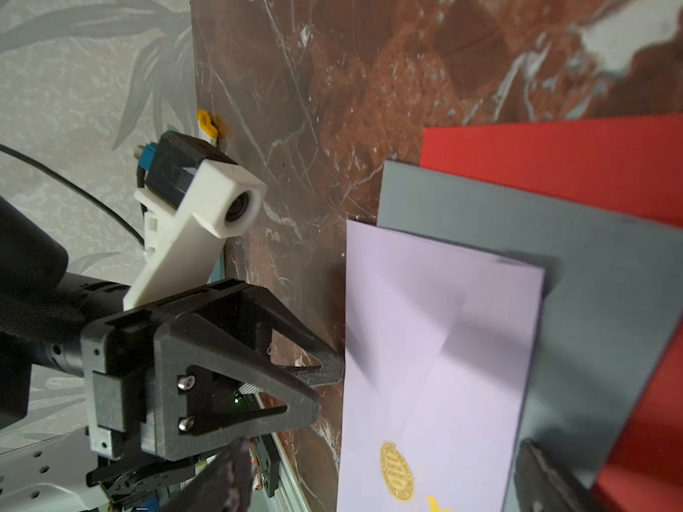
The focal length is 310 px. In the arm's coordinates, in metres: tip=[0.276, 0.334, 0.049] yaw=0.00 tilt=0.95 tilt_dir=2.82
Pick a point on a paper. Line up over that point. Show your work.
Paper: pixel (441, 304)
Where the gripper would land: (461, 405)
Offset right in the picture ≈ -0.013 m
Offset up in the picture ≈ 0.035 m
Picture right, in the arm's axes = (cos(yaw), sin(yaw)) = (cos(0.00), sin(0.00)) = (1.000, 0.000)
Picture up, in the arm's axes = (-sin(yaw), cos(yaw)) = (0.000, 1.000)
Move = offset right * picture right + offset up * picture up = -0.013 * (1.000, 0.000) + 0.035 * (0.000, 1.000) = (-0.013, 0.035) m
Target = tip + move = (0.276, 0.334) + (-0.013, 0.035) = (0.263, 0.369) m
Length of the move = sqrt((-0.013)^2 + 0.035^2) = 0.037 m
Lined up already (within 0.02 m)? 0.037 >= 0.02, so no
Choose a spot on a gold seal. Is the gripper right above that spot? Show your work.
Gold seal: pixel (395, 468)
Where the gripper would land: (461, 405)
Offset right in the picture ≈ -0.038 m
Offset up in the picture ≈ -0.053 m
Picture right, in the arm's axes = (cos(yaw), sin(yaw)) = (cos(0.00), sin(0.00)) = (1.000, 0.000)
Picture up, in the arm's axes = (-sin(yaw), cos(yaw)) = (0.000, 1.000)
Move = offset right * picture right + offset up * picture up = -0.038 * (1.000, 0.000) + (-0.053) * (0.000, 1.000) = (-0.038, -0.053) m
Target = tip + move = (0.276, 0.334) + (-0.038, -0.053) = (0.238, 0.281) m
Length of the move = sqrt((-0.038)^2 + (-0.053)^2) = 0.065 m
Lined up (within 0.02 m)? 0.065 >= 0.02, so no
